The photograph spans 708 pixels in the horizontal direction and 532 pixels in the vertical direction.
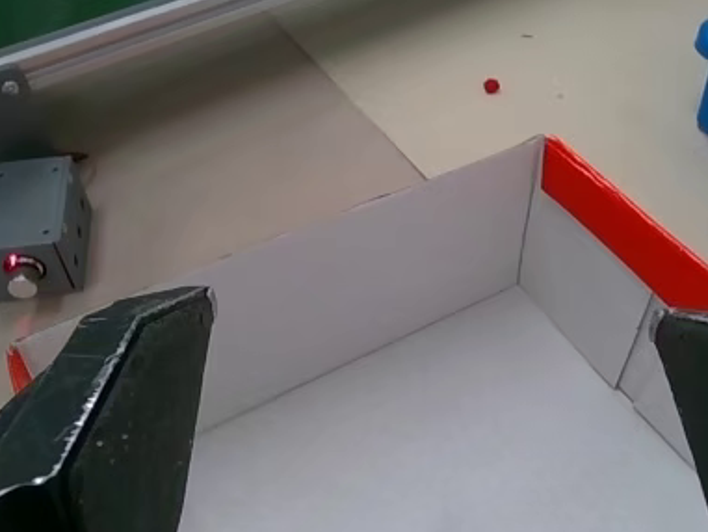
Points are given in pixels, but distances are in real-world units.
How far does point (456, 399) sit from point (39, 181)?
8.37 inches

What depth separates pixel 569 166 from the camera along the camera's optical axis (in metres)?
0.266

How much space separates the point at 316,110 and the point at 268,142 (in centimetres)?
4.0

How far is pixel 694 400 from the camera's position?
0.091m

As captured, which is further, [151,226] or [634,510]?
[151,226]

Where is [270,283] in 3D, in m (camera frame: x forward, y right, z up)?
(0.253, -0.028, -0.006)

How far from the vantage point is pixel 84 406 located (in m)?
0.065

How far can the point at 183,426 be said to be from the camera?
3.47 inches

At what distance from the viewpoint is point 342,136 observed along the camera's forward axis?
0.419m

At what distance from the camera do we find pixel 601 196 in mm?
258

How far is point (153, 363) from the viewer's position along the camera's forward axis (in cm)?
7.8

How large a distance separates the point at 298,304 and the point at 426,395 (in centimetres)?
6.8

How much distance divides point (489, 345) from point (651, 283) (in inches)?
3.19

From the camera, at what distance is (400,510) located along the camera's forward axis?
0.260 meters

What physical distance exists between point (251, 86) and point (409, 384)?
23.4cm

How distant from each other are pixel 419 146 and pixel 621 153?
0.113 metres

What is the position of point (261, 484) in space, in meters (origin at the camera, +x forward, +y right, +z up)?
(0.272, -0.034, -0.081)

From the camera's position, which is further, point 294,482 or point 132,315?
point 294,482

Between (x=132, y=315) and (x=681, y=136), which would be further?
(x=681, y=136)

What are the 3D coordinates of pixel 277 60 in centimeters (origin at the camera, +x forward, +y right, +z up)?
(47.1, -4.7, 13.0)

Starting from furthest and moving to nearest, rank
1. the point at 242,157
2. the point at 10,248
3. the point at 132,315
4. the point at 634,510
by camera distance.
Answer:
1. the point at 242,157
2. the point at 10,248
3. the point at 634,510
4. the point at 132,315

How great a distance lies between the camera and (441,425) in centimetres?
28.5

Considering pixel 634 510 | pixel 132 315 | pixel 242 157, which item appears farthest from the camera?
pixel 242 157
